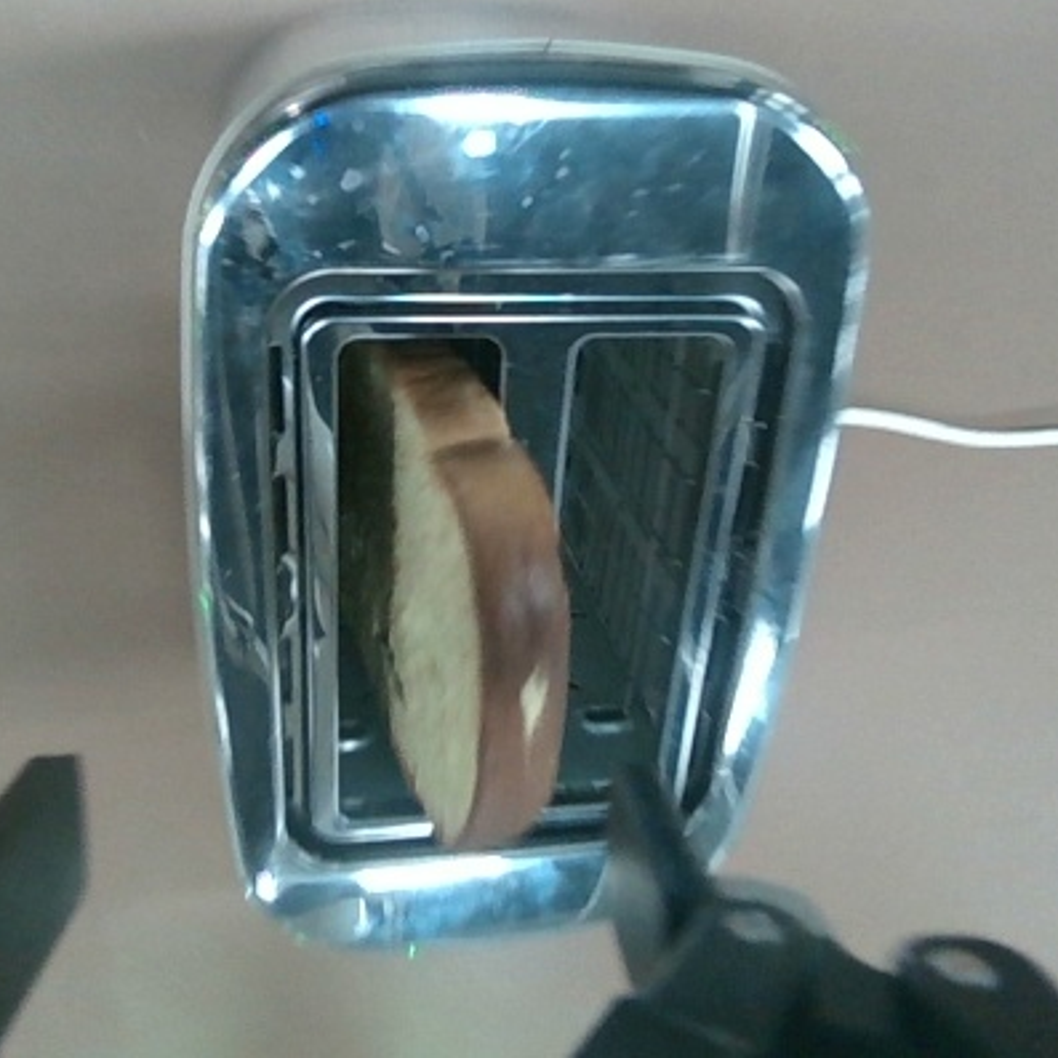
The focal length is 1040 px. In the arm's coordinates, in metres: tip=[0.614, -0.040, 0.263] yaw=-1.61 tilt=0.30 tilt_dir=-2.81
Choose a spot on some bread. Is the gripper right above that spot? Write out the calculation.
Bread: pixel (454, 582)
Going straight down, the gripper lands at: (331, 536)
Offset right in the image ~ 0.024 m
Offset up in the image ~ 0.007 m (measured in the arm's xy plane; from this camera angle, the point appears below the landing spot)
Image right, in the arm's axes = (cos(yaw), sin(yaw)) = (cos(-1.61), sin(-1.61)) = (-0.039, -0.999)
Image up, in the arm's axes = (-sin(yaw), cos(yaw)) = (0.999, -0.039)
Move = offset right * image right + offset up * image up = 0.024 * (-0.039, -0.999) + 0.007 * (0.999, -0.039) = (0.006, -0.024) m
Target = tip + move = (0.614, -0.040) + (0.006, -0.024) = (0.620, -0.064) m
Distance to move = sqrt(0.006**2 + (-0.024)**2) = 0.025 m
Lined up (within 0.02 m)? 0.025 >= 0.02, so no
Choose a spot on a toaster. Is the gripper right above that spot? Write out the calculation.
Toaster: pixel (510, 153)
Going straight down, the gripper lands at: (331, 536)
Offset right in the image ~ 0.040 m
Offset up in the image ~ 0.088 m
Image right, in the arm's axes = (cos(yaw), sin(yaw)) = (cos(-1.61), sin(-1.61)) = (-0.039, -0.999)
Image up, in the arm's axes = (-sin(yaw), cos(yaw)) = (0.999, -0.039)
Move = offset right * image right + offset up * image up = 0.040 * (-0.039, -0.999) + 0.088 * (0.999, -0.039) = (0.086, -0.043) m
Target = tip + move = (0.614, -0.040) + (0.086, -0.043) = (0.700, -0.083) m
Distance to move = sqrt(0.086**2 + (-0.043)**2) = 0.096 m
Lined up (within 0.02 m)? 0.096 >= 0.02, so no
